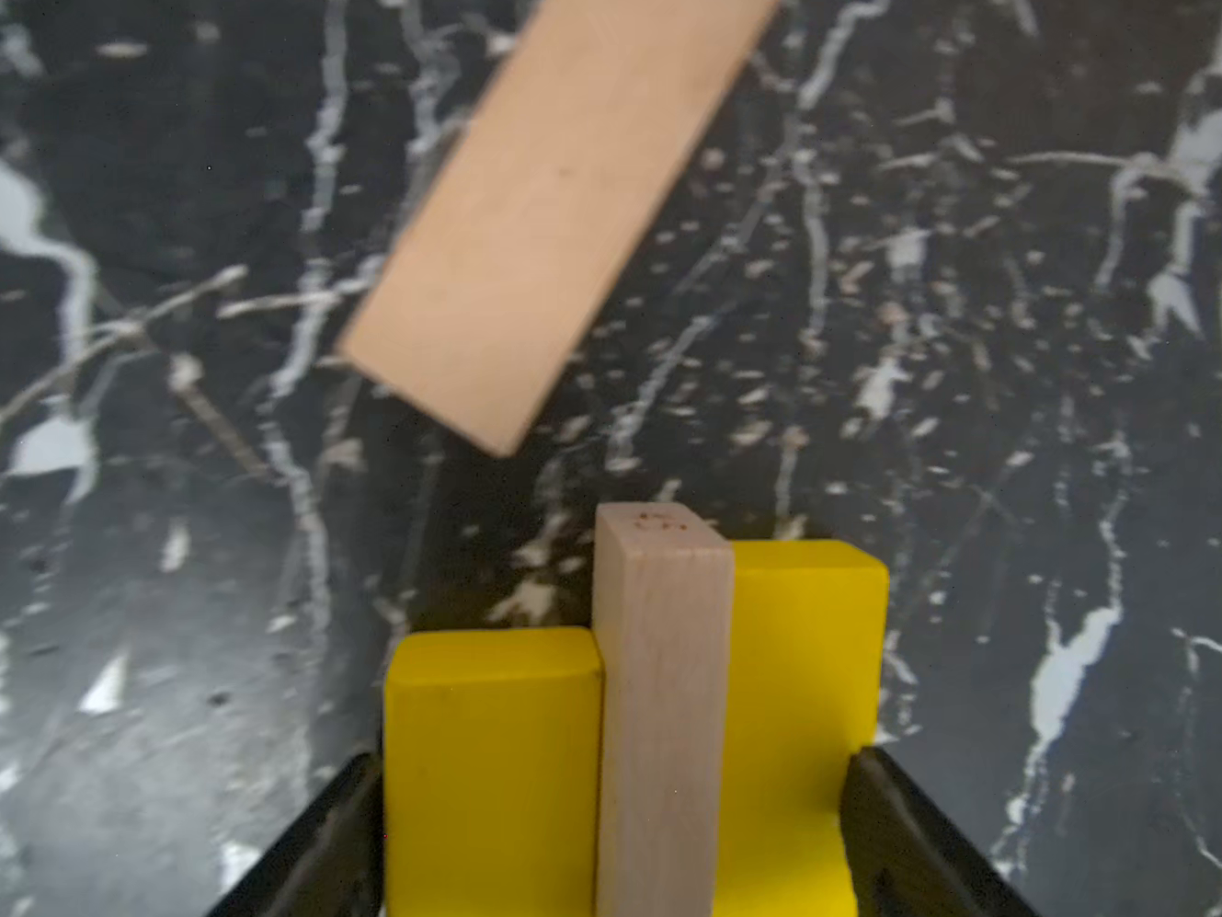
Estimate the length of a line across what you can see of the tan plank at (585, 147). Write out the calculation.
Physical size: about 2.8 cm
Opposite edges: (486, 89), (665, 194)
Apparent size = sqrt((665 - 486)^2 + (194 - 89)^2) = 208 px
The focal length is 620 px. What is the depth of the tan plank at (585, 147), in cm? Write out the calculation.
Depth = focal length * physical size / apparent size = 620 * 2.8 / 208 = 8.3 cm
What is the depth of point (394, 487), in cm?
9.0
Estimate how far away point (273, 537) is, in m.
0.088
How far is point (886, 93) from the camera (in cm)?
9.7
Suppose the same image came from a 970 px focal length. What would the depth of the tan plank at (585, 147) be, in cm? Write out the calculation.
Depth = focal length * physical size / apparent size = 970 * 2.8 / 208 = 13.1 cm
